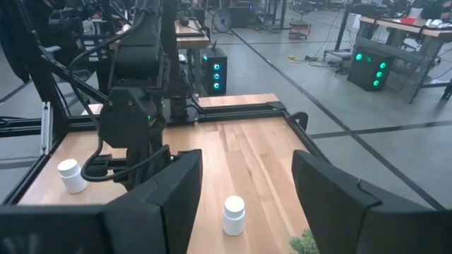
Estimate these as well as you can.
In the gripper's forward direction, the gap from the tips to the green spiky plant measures 5.7 inches.
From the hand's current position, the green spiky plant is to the right.
